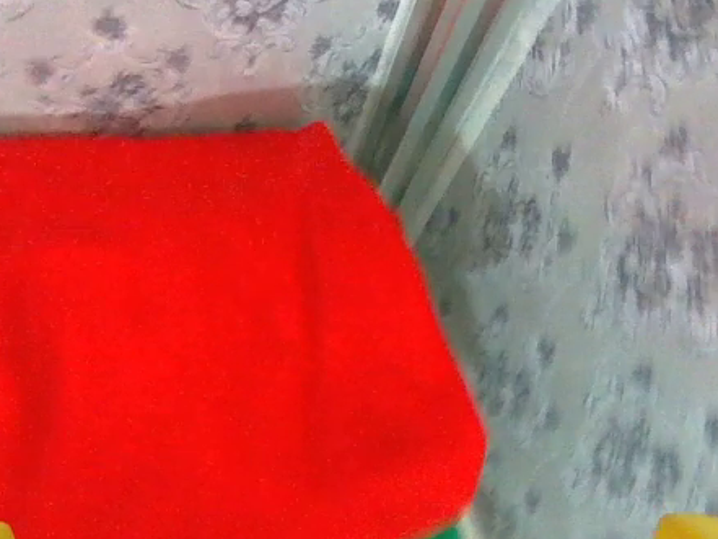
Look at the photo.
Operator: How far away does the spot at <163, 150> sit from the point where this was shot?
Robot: 267 millimeters
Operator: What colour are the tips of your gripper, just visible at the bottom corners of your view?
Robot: They are yellow.
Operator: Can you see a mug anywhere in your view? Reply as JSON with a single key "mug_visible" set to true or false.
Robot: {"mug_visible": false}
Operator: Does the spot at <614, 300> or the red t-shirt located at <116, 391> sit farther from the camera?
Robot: The spot at <614, 300>
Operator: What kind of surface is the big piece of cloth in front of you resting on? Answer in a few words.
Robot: a floral-patterned surface
